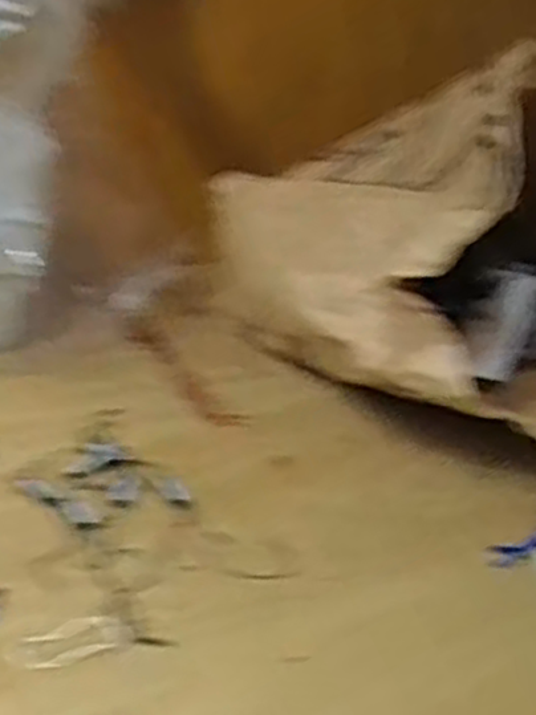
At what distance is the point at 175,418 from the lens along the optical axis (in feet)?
2.065

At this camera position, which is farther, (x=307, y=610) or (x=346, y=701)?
(x=307, y=610)

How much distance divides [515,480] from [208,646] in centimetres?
22.2

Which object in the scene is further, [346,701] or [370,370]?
[370,370]

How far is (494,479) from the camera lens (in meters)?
0.574

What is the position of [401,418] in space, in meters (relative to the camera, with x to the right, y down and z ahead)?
(0.089, 0.041, 0.635)

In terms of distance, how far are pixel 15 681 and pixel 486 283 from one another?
447 millimetres

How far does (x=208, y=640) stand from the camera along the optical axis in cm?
44.9

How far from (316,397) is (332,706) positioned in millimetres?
276

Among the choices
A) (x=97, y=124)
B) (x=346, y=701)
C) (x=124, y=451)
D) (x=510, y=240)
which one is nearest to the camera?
(x=346, y=701)

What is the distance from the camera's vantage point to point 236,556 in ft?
1.668

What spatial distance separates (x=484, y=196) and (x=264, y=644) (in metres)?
0.270

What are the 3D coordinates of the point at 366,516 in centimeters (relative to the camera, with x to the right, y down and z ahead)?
(5.7, 9.2, 54.8)

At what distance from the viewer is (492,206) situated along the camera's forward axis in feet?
1.739

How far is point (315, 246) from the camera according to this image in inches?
24.35

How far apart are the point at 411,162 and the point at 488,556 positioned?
27.3 centimetres

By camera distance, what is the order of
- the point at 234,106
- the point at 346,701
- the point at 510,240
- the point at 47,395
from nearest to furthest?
the point at 346,701 → the point at 47,395 → the point at 510,240 → the point at 234,106

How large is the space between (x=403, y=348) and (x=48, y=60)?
0.894 feet

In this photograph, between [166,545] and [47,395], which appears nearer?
[166,545]

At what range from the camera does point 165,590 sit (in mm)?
481

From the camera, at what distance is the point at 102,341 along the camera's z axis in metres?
0.737

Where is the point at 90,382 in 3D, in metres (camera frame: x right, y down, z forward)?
(-0.122, 0.018, 0.673)

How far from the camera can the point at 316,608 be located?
0.476m
